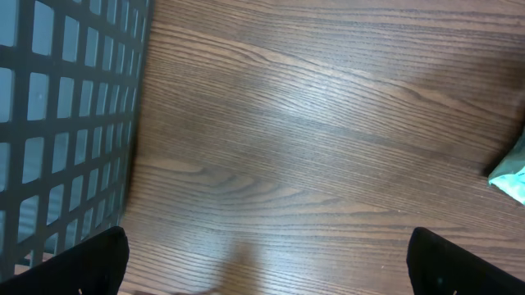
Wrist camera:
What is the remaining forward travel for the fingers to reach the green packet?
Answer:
0.21 metres.
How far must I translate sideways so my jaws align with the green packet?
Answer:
Right 0.31 metres.
